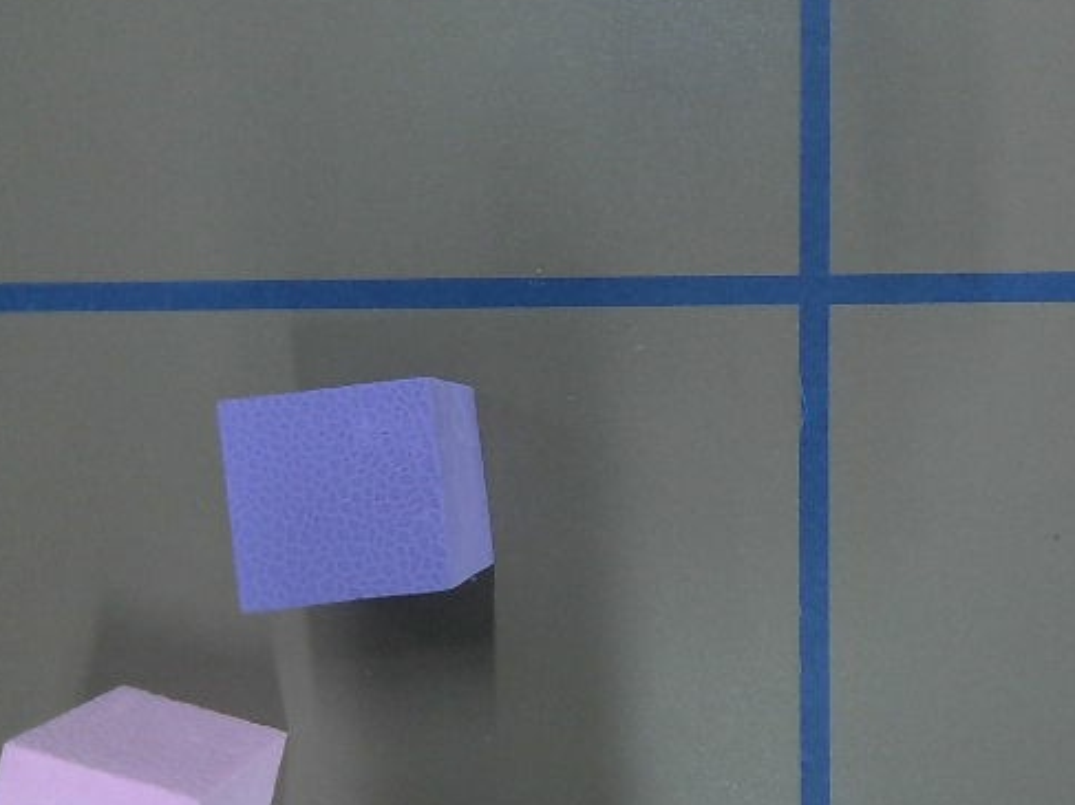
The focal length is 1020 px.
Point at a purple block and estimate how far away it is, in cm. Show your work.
Pixel: (354, 481)
Endpoints: (344, 388), (368, 596)
Size in the image = sqrt((368 - 344)^2 + (596 - 388)^2) = 209 px
True size ≈ 5.9 cm
Distance from the camera = focal length * true size / size in the image = 1020 * 5.9 / 209 = 28.8 cm
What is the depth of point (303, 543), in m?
0.286
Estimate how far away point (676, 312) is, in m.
0.343
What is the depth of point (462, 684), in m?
0.347
